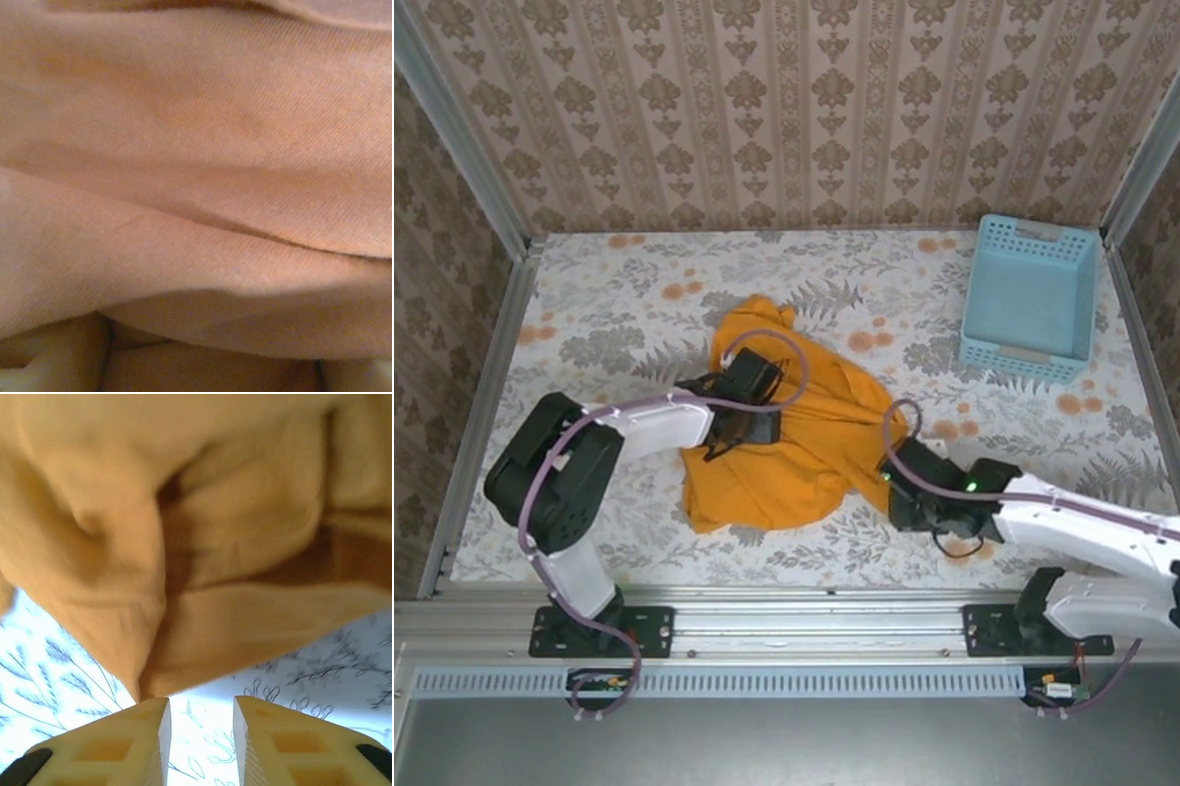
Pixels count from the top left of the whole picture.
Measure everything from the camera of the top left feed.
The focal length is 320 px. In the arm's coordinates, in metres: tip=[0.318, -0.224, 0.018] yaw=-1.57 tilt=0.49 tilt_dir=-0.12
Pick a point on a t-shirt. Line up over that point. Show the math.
T-shirt: pixel (208, 166)
Where the gripper would land: (208, 317)
Gap right in the picture ≈ -0.001 m
Gap up in the picture ≈ 0.041 m
Picture right, in the arm's axes = (cos(yaw), sin(yaw)) = (cos(-1.57), sin(-1.57)) = (0.001, -1.000)
Picture up, in the arm's axes = (-sin(yaw), cos(yaw)) = (1.000, 0.001)
Move = gap right × picture right + gap up × picture up = -0.001 × (0.001, -1.000) + 0.041 × (1.000, 0.001) = (0.041, 0.001) m
Goal = tip + move = (0.318, -0.224) + (0.041, 0.001) = (0.359, -0.223) m
Length of the move = √(0.041² + 0.001²) = 0.041 m
Lined up to begin with (within 0.02 m)? 0.041 ≥ 0.02, so no
